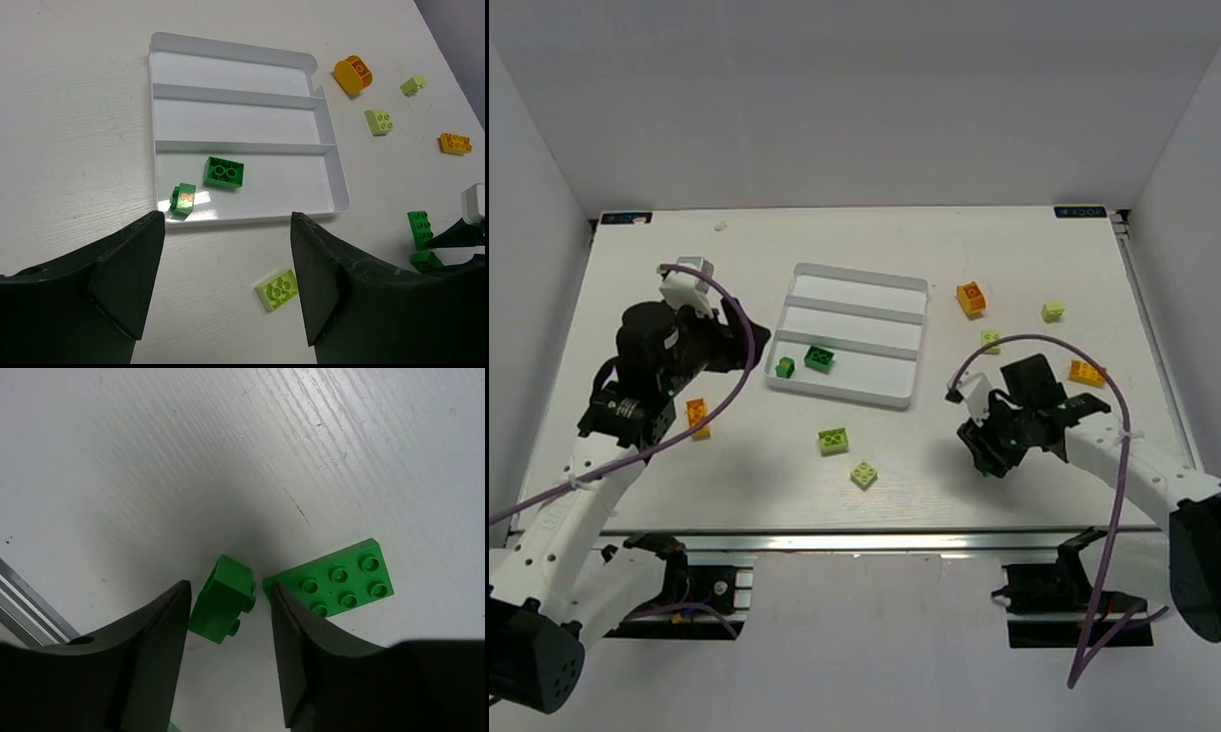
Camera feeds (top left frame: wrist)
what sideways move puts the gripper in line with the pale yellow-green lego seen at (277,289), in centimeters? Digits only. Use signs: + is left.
-5.5
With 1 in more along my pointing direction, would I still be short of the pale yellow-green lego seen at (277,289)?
Yes.
